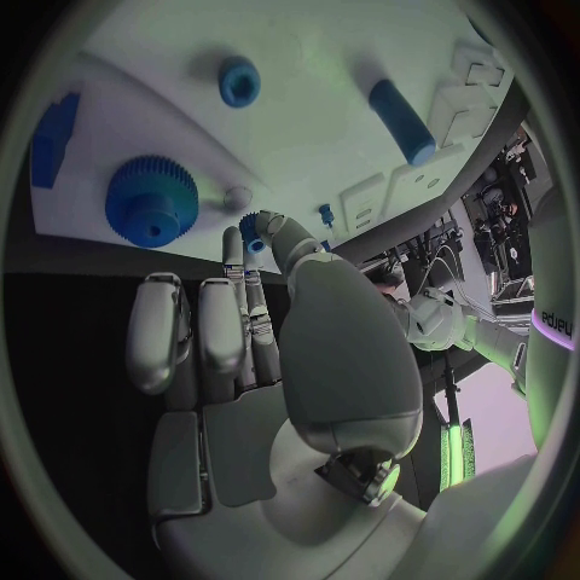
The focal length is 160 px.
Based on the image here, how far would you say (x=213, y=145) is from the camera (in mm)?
71

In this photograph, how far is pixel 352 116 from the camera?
0.066 meters

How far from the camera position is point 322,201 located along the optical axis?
16.1cm

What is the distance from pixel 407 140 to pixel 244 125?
2.91 inches

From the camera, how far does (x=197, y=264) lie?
0.200 meters

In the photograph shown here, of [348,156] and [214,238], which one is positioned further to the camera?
[214,238]

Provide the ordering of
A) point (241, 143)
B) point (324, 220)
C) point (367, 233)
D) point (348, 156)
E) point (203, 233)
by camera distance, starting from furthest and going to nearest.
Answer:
point (367, 233)
point (324, 220)
point (203, 233)
point (348, 156)
point (241, 143)

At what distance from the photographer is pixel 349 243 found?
0.336 metres

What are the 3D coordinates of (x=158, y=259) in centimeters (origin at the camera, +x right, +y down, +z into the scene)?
(-14.3, -2.8, 14.9)

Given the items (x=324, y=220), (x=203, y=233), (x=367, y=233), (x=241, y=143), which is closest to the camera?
(x=241, y=143)

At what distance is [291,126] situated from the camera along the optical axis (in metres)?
0.067

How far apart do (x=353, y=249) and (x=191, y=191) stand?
0.389 meters

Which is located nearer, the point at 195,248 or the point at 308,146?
the point at 308,146

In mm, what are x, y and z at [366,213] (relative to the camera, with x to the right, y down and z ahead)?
(111, -85, 199)

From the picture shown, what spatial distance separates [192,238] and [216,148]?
0.083m

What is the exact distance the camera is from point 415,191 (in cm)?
17.4

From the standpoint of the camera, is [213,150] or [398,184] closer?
[213,150]

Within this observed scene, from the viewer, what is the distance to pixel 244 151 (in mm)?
72

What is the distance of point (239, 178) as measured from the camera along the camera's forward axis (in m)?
0.100

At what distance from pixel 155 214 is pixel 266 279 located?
1.027 feet

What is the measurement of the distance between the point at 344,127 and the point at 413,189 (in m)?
0.173

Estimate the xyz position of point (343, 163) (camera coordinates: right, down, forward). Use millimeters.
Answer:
(48, -85, 116)

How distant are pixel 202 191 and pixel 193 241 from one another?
5.7cm
